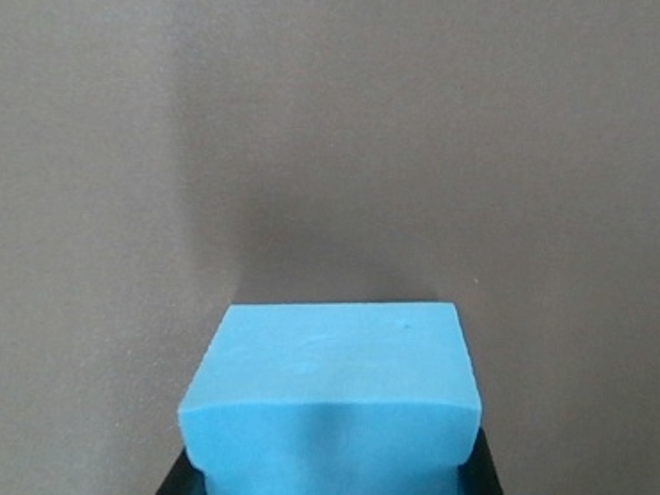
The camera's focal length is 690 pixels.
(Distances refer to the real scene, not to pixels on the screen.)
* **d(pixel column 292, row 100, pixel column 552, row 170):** 72 mm
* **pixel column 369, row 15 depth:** 172 mm
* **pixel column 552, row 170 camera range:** 181 mm
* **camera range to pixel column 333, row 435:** 135 mm
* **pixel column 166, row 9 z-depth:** 172 mm
